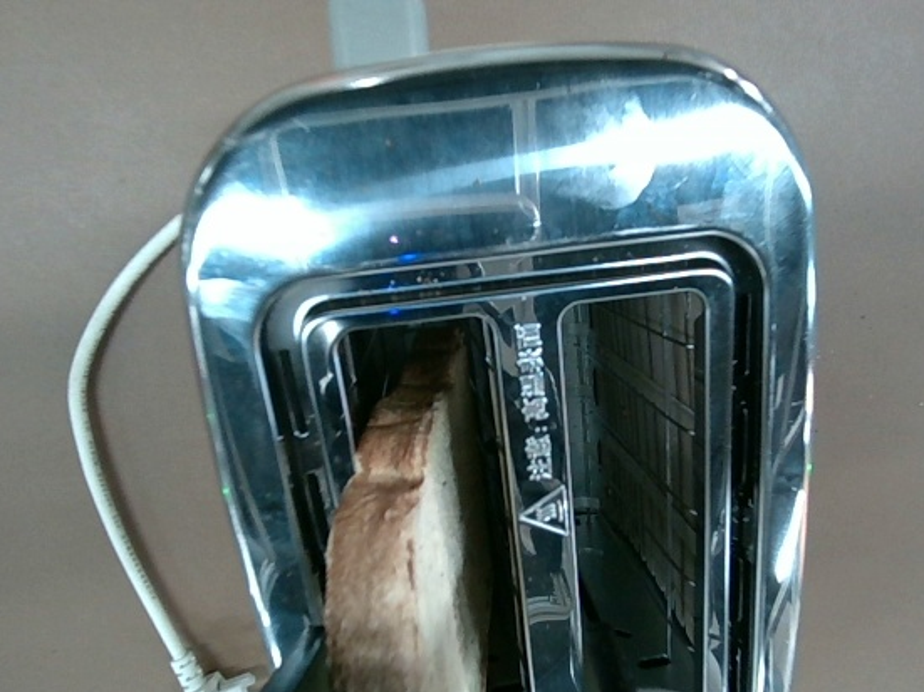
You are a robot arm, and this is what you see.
Estimate the gripper-frame move that brings the fingertips to the toaster at (594, 208). No need to be exact. 0.03 m right / 0.11 m up / 0.01 m back.
displacement to the slice at (408, 552), fingertip origin, gripper axes
No need to be exact. 0.01 m left / 0.04 m up / 0.03 m back.
